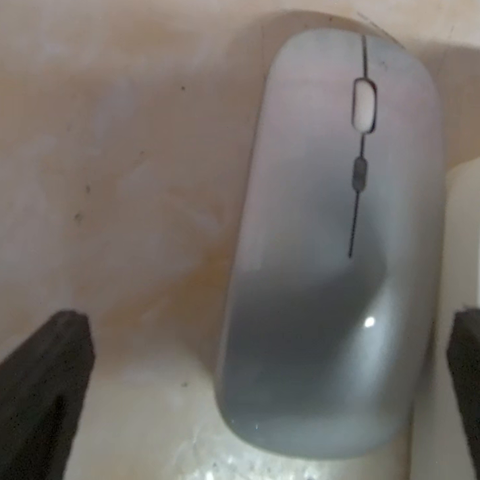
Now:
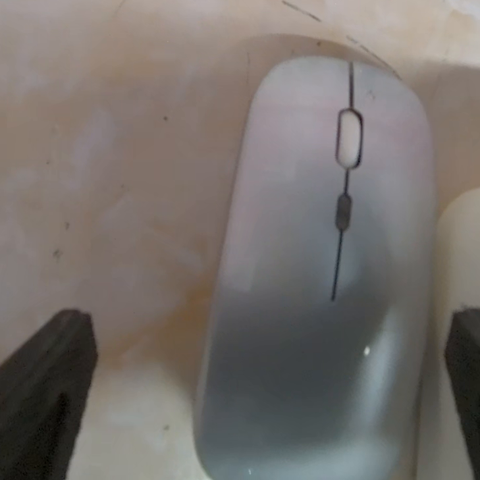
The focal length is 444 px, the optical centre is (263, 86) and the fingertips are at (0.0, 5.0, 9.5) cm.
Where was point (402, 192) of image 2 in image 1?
[412, 159]
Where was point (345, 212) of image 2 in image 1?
[362, 174]
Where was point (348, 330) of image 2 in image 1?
[360, 291]
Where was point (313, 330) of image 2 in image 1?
[325, 294]
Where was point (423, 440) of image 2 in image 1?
[418, 408]
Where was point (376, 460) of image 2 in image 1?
[379, 424]
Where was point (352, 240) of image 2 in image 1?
[368, 199]
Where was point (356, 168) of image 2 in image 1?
[371, 133]
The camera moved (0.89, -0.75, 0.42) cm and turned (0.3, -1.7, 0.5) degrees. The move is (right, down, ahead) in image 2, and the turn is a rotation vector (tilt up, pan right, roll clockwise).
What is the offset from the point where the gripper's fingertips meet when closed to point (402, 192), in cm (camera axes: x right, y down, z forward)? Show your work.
In image 1: (412, 159)
Lens distortion: small
Corrected for the turn = (412, 159) rotated by (-0.3, 1.7, -0.5) degrees = (428, 161)
Shift in y = 161 - 192 = -31 px
Pixels from centre = 161 - 86 = 75 px
Depth = (focal length * move down - pixels from centre * move ahead) / shift = (444 * (-0.75) - 75 * 0.42) / (-31) = (-333 - 31.5) / (-31) = -364.5 / (-31) = 11.8 cm
Right of the camera ≈ 3.7 cm
Down from the camera ≈ 2.6 cm
Offset = (right, down, depth) - fingertips = (3.7, 2.6, 11.8) - (0.0, 5.0, 9.5) = (3.7, -2.4, 2.3) cm
Between the fingers? no
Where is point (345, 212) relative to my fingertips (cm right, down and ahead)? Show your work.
In image 1: (362, 174)
Lens distortion: small, but non-square pixels can throw off triangulation
Depth by eye ≈ 11.7 cm
Right of the camera ≈ 2.2 cm
Down from the camera ≈ 3.1 cm
Offset = (right, down, depth) - fingertips = (2.2, 3.1, 11.7) - (0.0, 5.0, 9.5) = (2.2, -1.9, 2.2) cm
Between the fingers? no
